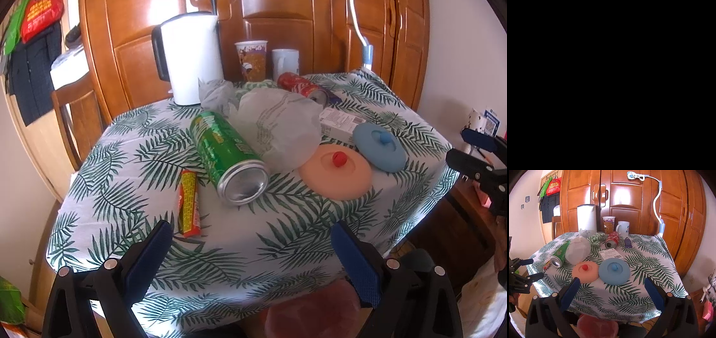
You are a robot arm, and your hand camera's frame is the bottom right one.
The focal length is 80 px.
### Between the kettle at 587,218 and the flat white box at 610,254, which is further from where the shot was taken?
the kettle

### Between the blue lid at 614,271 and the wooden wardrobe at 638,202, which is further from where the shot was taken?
the wooden wardrobe

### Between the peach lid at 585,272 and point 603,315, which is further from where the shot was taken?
point 603,315

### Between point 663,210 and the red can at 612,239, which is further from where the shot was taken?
point 663,210

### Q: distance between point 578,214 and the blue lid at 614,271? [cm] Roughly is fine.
about 47 cm

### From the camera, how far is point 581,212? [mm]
about 447 mm

